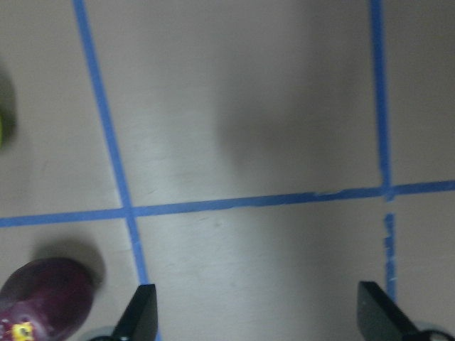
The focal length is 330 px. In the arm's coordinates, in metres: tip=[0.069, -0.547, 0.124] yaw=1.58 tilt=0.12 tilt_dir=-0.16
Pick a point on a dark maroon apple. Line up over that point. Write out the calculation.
Dark maroon apple: pixel (46, 298)
Where the gripper would land: (247, 202)
Offset right in the image ≈ -0.162 m
Offset up in the image ≈ -0.063 m
Image right, in the arm's axes = (cos(yaw), sin(yaw)) = (cos(1.58), sin(1.58)) = (-0.009, 1.000)
Image up, in the arm's axes = (-sin(yaw), cos(yaw)) = (-1.000, -0.009)
Move = offset right · image right + offset up · image up = -0.162 · (-0.009, 1.000) + (-0.063) · (-1.000, -0.009) = (0.064, -0.161) m
Target = tip + move = (0.069, -0.547) + (0.064, -0.161) = (0.133, -0.708) m
Distance to move = √(0.064² + (-0.161)²) = 0.173 m
Lined up before the move (within 0.02 m)? 0.173 ≥ 0.02, so no
